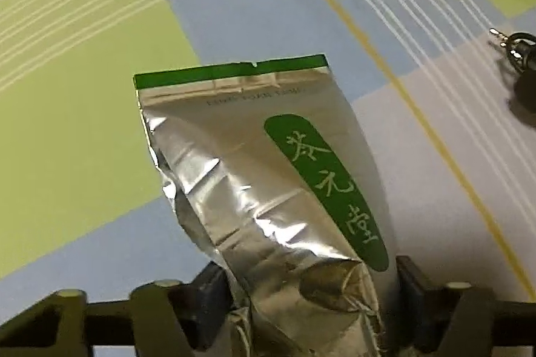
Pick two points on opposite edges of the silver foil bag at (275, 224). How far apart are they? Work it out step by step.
Real size ≈ 5.9 cm
Opposite edges: (201, 248), (382, 191)
Apparent size = √((382 − 201)² + (248 − 191)²) = 190 px
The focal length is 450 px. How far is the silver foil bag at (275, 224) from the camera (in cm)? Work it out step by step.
Depth = focal length × real size ÷ apparent size = 450 × 5.9 ÷ 190 = 14.0 cm
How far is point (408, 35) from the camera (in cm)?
20.9
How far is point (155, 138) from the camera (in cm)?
13.4
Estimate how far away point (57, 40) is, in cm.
20.8
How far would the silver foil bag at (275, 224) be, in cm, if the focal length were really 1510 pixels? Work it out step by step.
Depth = focal length × real size ÷ apparent size = 1510 × 5.9 ÷ 190 = 46.9 cm
